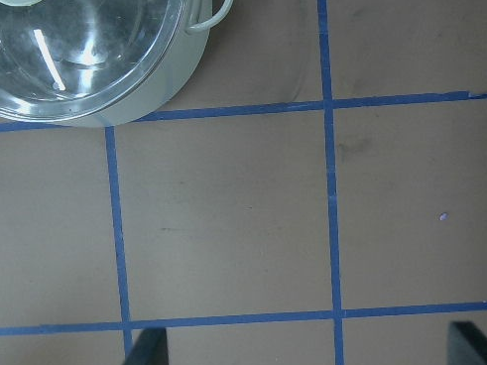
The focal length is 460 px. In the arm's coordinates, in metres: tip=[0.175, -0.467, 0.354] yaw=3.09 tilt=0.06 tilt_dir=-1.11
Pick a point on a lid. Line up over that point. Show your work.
Lid: pixel (55, 60)
Going straight down, the gripper lands at: (291, 204)
Gap right in the image ≈ -0.219 m
Gap up in the image ≈ 0.148 m
Image right, in the arm's axes = (cos(yaw), sin(yaw)) = (cos(3.09), sin(3.09)) = (-0.999, 0.052)
Image up, in the arm's axes = (-sin(yaw), cos(yaw)) = (-0.052, -0.999)
Move = gap right × image right + gap up × image up = -0.219 × (-0.999, 0.052) + 0.148 × (-0.052, -0.999) = (0.211, -0.159) m
Target = tip + move = (0.175, -0.467) + (0.211, -0.159) = (0.386, -0.626) m
Distance to move = √(0.211² + (-0.159)²) = 0.264 m
Already lined up (within 0.02 m)? 0.264 ≥ 0.02, so no
